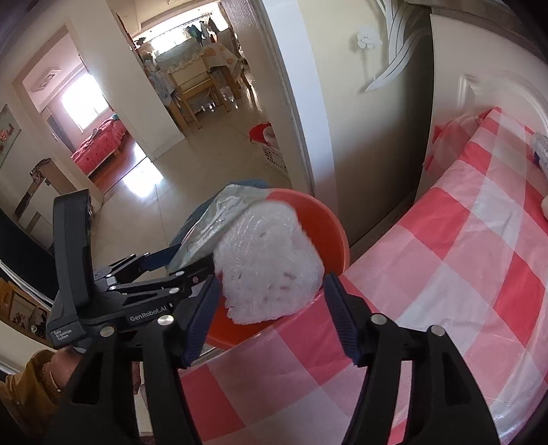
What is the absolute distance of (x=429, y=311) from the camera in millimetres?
97

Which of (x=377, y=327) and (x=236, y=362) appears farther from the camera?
(x=236, y=362)

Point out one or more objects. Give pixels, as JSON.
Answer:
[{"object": "red-and-white checked cloth", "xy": [467, 257]}, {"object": "packet", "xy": [219, 222]}, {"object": "white foam wrap", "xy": [271, 260]}]

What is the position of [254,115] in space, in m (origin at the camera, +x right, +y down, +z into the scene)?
(-0.174, -0.947, 1.715)

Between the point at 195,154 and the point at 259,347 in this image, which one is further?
the point at 195,154

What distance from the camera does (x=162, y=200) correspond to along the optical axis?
1.374 meters

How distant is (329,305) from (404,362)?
0.205ft

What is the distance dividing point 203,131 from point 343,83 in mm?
1881

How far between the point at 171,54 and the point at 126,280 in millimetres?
2003

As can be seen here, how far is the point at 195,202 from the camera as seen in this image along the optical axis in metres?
1.228

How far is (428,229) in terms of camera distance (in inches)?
4.97

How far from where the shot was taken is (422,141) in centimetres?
56.1

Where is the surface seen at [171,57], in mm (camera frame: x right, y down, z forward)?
(-878, -1426, 1274)

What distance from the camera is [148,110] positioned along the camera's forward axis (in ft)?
5.201

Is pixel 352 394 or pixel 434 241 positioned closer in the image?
pixel 352 394

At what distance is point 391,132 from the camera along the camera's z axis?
451 millimetres

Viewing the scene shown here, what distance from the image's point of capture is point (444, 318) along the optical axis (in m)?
0.090

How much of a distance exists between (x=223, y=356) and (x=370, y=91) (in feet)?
1.547
